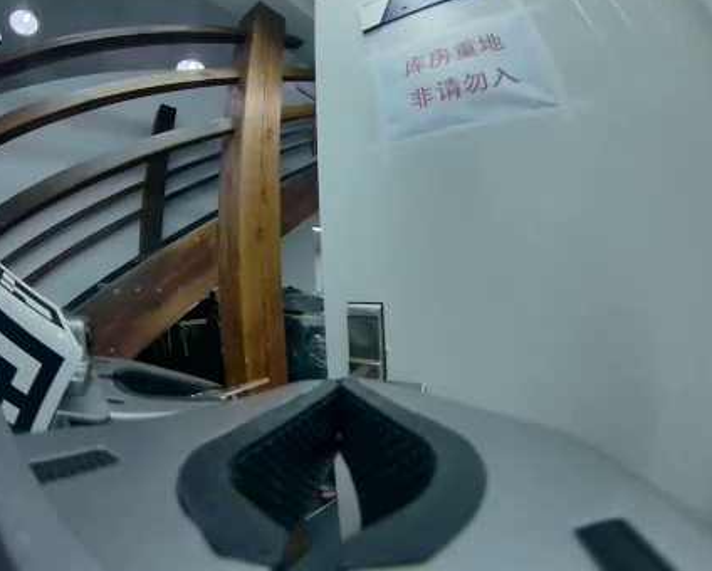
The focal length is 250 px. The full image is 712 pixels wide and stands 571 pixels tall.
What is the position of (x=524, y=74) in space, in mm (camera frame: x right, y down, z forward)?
(272, -317, 275)

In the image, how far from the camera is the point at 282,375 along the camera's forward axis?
0.772 metres

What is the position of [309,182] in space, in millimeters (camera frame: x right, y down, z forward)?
(-210, -470, 1082)

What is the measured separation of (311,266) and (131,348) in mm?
1936

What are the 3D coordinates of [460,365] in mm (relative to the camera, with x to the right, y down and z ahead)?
(160, 124, 374)

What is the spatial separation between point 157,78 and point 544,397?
1085 mm

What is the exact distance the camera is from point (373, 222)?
1.410 feet

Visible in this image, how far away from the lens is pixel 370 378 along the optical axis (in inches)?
17.46

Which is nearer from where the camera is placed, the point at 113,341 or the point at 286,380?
the point at 113,341

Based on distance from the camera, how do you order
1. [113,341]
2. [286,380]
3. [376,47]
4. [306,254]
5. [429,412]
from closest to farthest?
[429,412] < [376,47] < [113,341] < [286,380] < [306,254]

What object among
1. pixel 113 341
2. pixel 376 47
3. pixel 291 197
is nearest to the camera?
pixel 376 47

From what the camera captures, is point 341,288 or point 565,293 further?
point 341,288

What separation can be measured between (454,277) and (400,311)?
0.103 metres

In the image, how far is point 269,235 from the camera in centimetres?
73.1

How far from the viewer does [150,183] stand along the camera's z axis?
1.424m

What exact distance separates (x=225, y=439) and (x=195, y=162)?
91.09 inches

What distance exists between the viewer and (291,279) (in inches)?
90.43

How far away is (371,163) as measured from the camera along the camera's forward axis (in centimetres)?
42.1

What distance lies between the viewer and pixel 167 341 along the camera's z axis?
94.9cm

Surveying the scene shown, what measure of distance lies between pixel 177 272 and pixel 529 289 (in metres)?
0.814

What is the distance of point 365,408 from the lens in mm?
97

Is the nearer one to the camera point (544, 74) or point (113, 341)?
point (544, 74)

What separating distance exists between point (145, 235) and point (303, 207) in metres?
1.325
